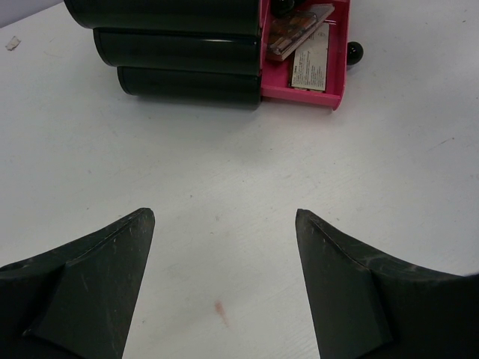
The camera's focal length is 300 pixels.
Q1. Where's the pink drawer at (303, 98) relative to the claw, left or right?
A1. right

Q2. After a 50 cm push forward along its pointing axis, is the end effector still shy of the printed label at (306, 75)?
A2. no

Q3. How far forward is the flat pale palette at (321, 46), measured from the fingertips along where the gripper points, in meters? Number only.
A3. 0.323

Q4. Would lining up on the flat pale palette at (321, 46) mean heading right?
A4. yes

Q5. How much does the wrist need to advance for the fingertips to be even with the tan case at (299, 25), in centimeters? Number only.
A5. 34.0

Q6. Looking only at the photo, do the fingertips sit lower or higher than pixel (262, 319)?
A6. higher

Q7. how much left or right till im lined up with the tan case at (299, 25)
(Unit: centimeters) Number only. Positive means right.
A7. +9.2

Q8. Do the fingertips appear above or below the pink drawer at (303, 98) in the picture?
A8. below

